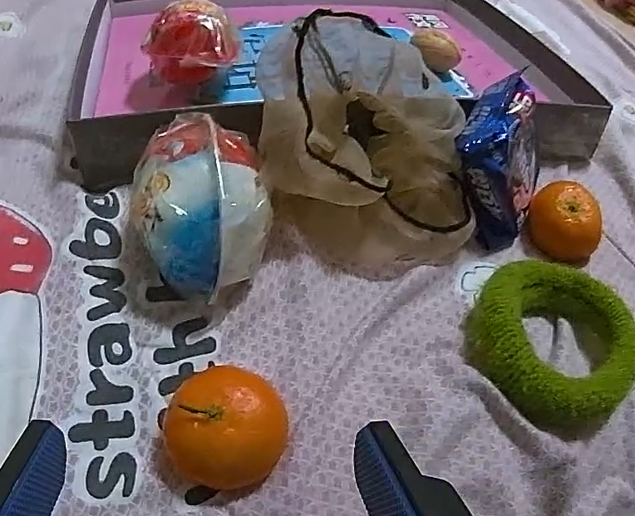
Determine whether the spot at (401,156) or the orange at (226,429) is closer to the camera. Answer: The orange at (226,429)
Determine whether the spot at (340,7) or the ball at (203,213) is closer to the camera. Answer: The ball at (203,213)
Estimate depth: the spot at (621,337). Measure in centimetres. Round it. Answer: 18 centimetres
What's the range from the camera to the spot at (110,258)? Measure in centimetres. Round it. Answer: 19 centimetres
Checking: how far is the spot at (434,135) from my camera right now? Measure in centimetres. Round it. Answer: 21 centimetres
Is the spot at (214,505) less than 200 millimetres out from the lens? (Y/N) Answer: Y
